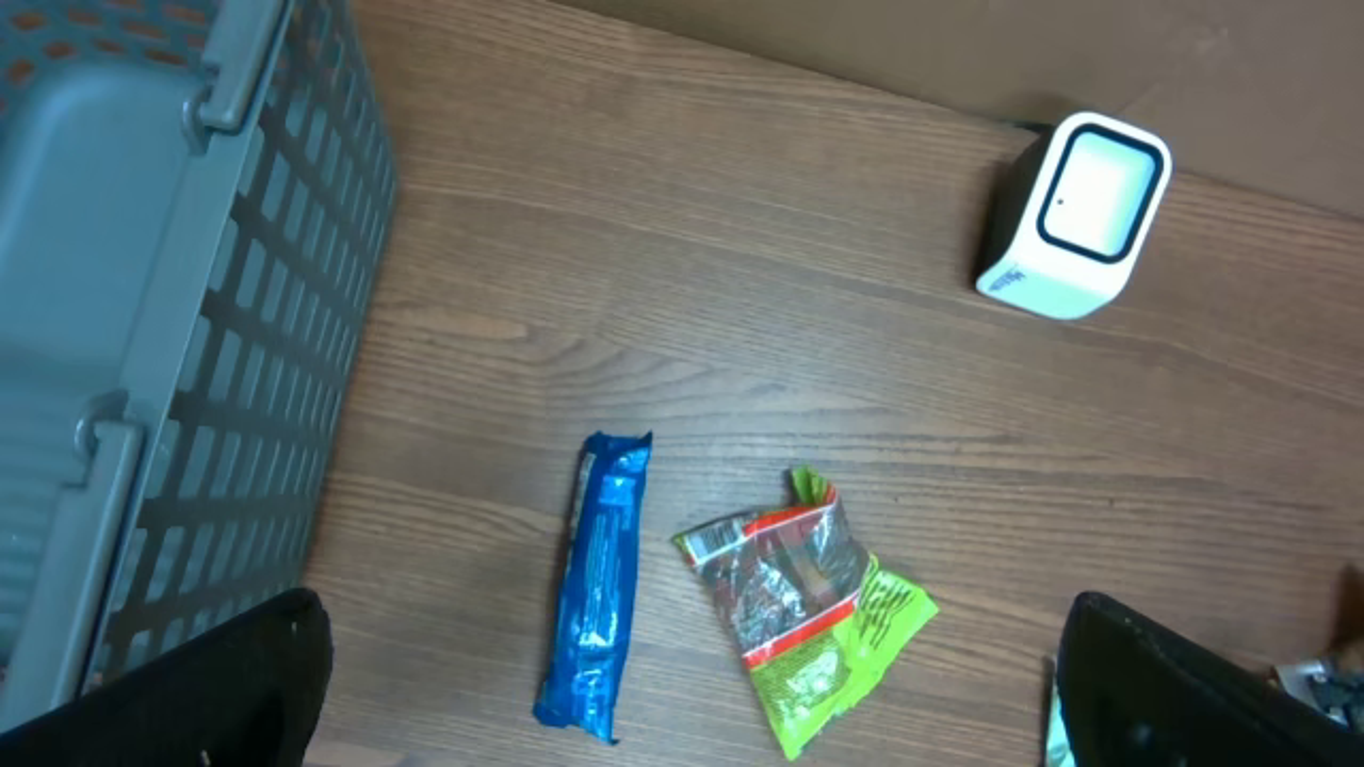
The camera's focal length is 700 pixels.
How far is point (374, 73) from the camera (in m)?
0.503
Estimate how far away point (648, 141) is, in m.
0.523
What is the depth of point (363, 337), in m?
0.468
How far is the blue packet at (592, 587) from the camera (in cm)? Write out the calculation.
Actual size ≈ 17.3 cm
Opposite edges: (574, 722), (614, 437)
Apparent size = √((614 − 574)² + (722 − 437)²) = 288 px
Distance from the camera = focal length × actual size / apparent size = 700 × 17.3 / 288 = 42.0 cm
